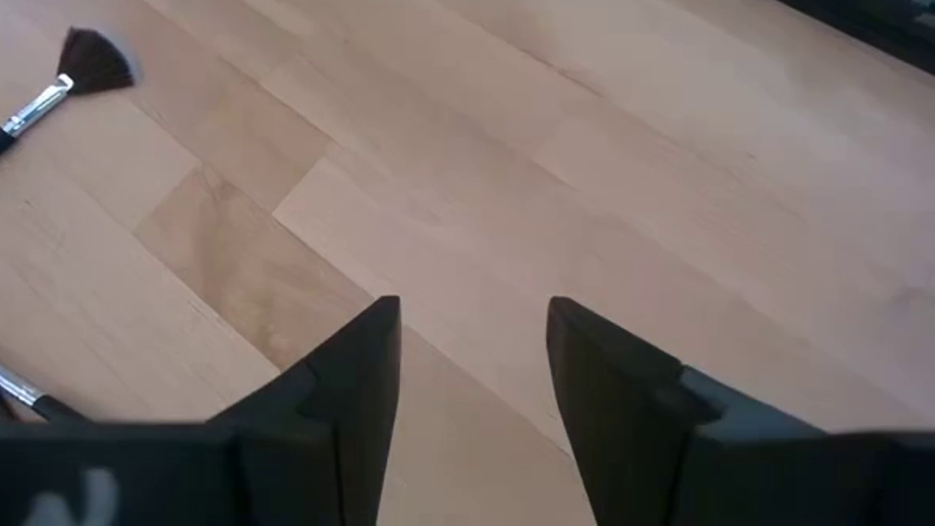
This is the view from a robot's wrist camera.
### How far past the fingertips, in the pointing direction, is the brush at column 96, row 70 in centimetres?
Roughly 18.8 centimeters.

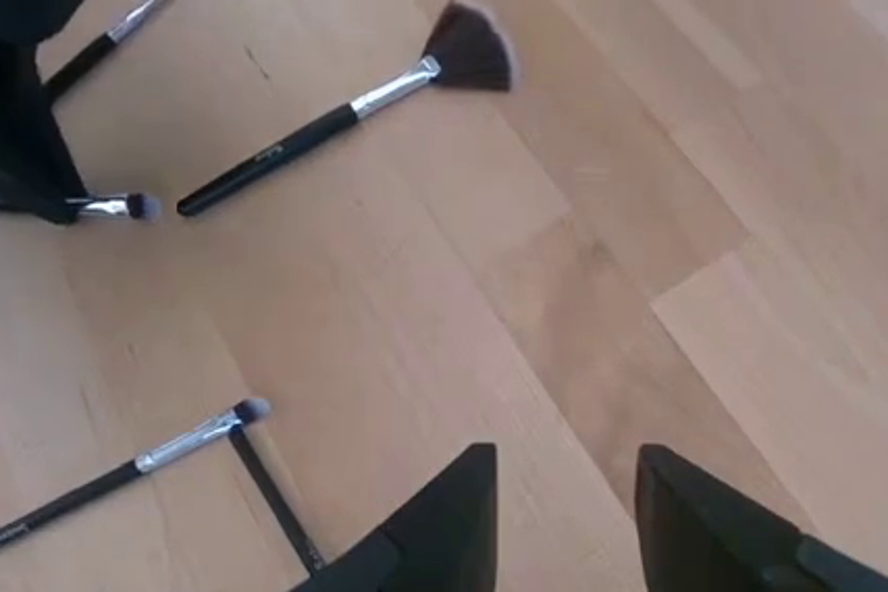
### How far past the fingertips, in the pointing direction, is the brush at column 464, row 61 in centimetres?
Roughly 21.8 centimeters.

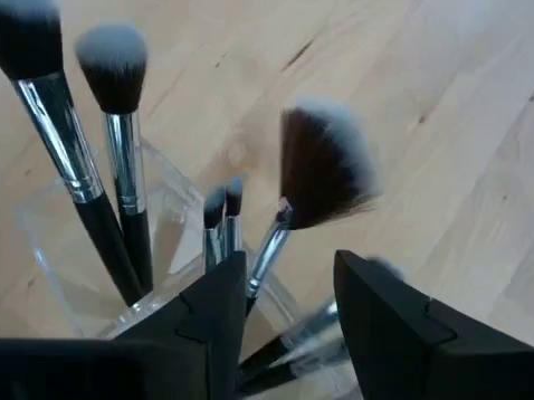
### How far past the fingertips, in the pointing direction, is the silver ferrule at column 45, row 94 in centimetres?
Roughly 1.6 centimeters.

